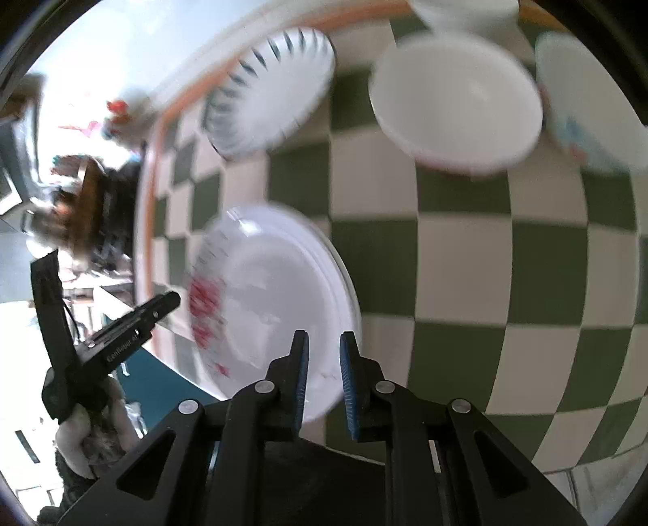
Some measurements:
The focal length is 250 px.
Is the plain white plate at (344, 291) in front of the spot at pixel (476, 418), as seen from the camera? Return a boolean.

false

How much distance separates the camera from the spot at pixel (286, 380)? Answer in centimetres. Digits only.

8.2

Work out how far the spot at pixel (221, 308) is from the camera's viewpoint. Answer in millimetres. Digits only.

267

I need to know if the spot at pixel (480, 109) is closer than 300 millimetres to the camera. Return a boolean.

true

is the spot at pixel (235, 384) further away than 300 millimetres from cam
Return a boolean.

false

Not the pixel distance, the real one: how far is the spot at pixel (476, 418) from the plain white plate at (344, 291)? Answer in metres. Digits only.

0.119

